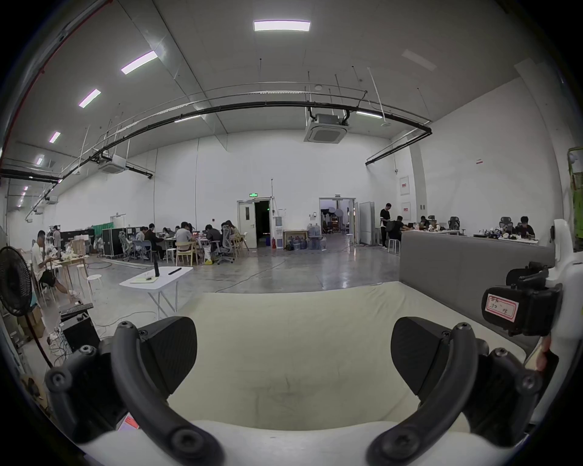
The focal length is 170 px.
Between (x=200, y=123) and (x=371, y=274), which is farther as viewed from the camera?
(x=200, y=123)

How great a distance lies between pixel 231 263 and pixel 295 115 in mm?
5943

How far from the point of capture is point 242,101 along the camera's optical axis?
14.923 feet

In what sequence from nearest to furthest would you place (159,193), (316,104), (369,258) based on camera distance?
(316,104) < (369,258) < (159,193)

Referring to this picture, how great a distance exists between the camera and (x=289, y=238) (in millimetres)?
6904

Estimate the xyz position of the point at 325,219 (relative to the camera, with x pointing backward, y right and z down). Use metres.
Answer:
(-8.110, 1.620, -0.664)

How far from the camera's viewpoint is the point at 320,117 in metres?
3.393

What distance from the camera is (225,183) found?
691.6 cm

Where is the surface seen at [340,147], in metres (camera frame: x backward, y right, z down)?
(-7.198, 2.257, -4.008)

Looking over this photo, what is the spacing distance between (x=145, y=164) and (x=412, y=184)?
13107 mm

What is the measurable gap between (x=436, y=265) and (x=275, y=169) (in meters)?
7.007

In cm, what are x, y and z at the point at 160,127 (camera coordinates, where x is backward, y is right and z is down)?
(-481.0, -533.2, -433.3)

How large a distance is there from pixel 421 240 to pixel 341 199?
21.362 ft

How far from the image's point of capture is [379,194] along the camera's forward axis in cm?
749.8

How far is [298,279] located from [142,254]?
5.272 metres

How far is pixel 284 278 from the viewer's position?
3382mm

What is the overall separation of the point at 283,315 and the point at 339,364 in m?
0.553

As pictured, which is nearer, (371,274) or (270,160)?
(371,274)

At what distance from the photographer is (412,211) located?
6552mm

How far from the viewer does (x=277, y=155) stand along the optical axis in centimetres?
701.8

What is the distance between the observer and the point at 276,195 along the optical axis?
7.165 m

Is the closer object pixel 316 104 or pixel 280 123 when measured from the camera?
pixel 316 104

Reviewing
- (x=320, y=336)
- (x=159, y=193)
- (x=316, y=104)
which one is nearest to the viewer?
(x=320, y=336)
